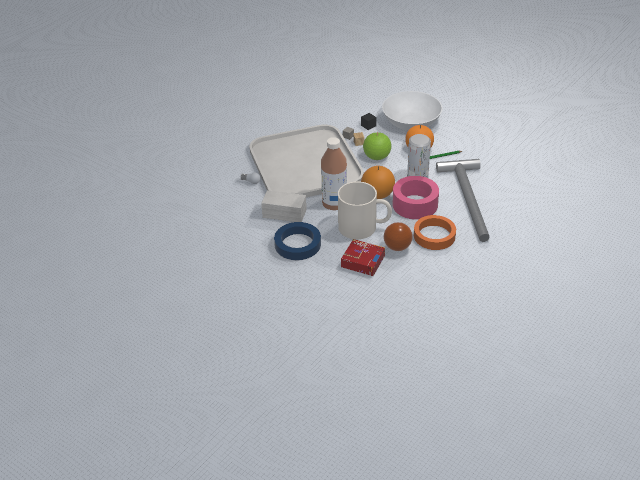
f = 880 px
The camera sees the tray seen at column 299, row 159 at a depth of 2.32m.
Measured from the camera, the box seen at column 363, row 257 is 1.99m away.
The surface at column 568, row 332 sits 1.84m from the camera.
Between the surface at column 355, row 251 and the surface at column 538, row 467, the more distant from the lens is the surface at column 355, row 251.
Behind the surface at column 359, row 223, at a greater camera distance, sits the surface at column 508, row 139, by 0.32m.
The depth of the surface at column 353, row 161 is 2.30m.
